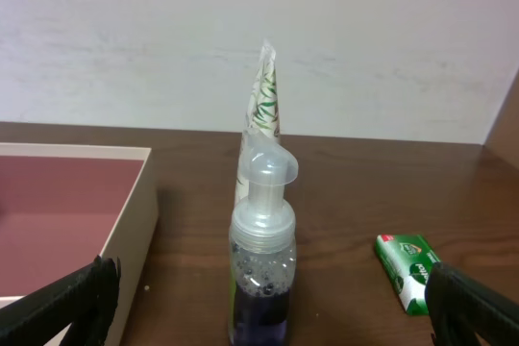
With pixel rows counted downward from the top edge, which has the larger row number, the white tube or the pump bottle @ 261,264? the pump bottle
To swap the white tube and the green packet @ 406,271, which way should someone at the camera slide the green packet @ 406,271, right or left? left
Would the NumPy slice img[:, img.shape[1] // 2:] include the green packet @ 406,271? yes
